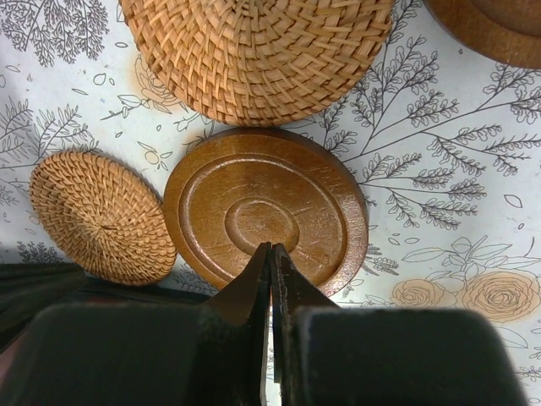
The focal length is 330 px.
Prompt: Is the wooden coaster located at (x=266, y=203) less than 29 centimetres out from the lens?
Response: yep

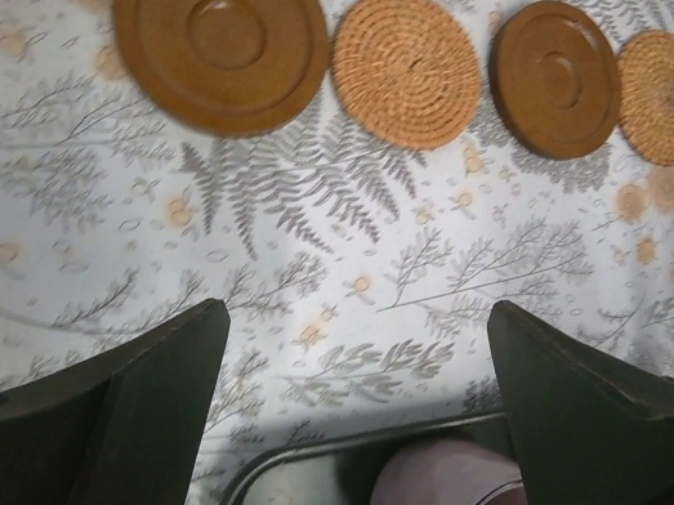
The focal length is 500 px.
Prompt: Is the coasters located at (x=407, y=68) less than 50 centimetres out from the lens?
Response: yep

